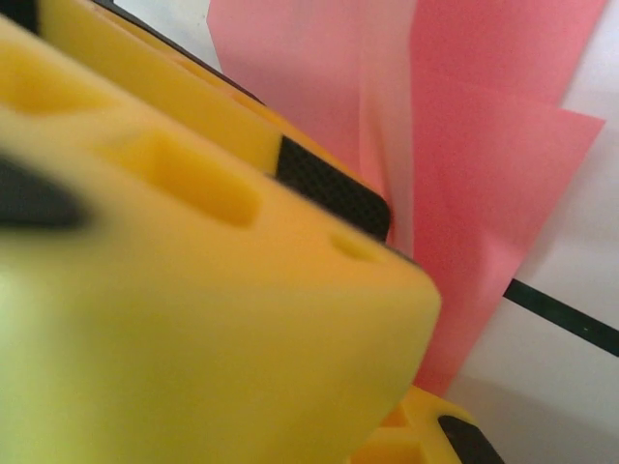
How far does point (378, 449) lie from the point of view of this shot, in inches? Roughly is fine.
2 inches.
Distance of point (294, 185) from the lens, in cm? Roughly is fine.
6 centimetres.
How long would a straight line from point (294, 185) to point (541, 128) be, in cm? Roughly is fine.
4 centimetres.
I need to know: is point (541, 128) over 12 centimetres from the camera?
Nope.
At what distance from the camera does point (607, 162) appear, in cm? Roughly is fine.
6 centimetres.
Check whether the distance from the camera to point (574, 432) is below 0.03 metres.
Nope.
